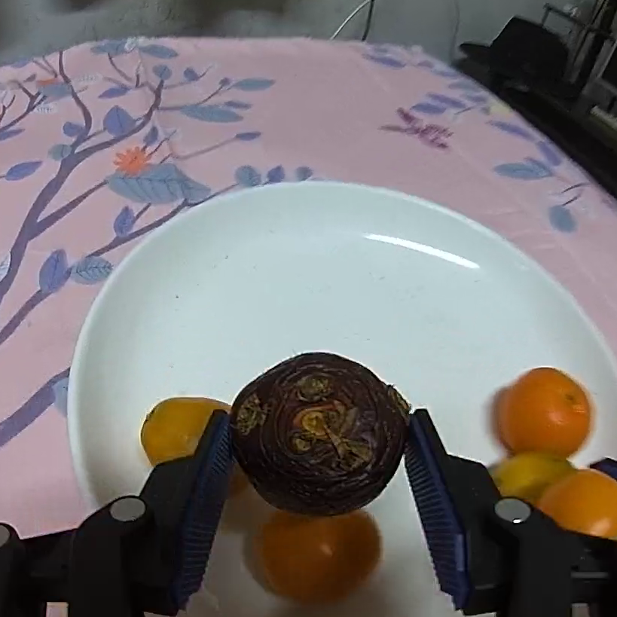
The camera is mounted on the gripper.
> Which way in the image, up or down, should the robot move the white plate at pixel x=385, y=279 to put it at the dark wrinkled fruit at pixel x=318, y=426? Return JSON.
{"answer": "down"}
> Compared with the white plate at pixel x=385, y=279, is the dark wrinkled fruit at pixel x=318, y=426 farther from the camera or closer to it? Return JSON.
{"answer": "closer"}
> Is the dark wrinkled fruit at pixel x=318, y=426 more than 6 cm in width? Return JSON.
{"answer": false}
